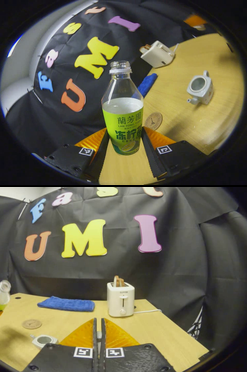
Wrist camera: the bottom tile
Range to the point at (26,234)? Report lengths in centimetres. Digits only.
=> 64
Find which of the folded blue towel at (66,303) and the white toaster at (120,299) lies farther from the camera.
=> folded blue towel
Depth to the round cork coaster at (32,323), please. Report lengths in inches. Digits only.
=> 11
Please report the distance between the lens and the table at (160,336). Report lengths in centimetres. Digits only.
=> 32
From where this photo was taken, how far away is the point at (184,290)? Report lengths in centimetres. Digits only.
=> 68
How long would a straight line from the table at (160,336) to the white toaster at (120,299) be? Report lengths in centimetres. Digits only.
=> 26
